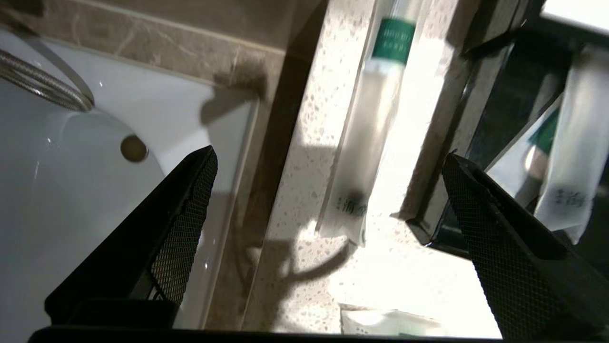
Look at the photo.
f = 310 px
Relative to point column 503, row 218, point column 469, row 77 is further back by 121 mm.
Relative to point column 131, row 294, point column 519, row 108 is further back by 150 mm.
Relative to point column 583, row 187, point column 245, row 258 is further back by 280 mm.
From the lens, point column 580, row 74 is about 200 mm away.
distance from point column 519, row 108 to point column 583, row 187 is roughly 70 mm
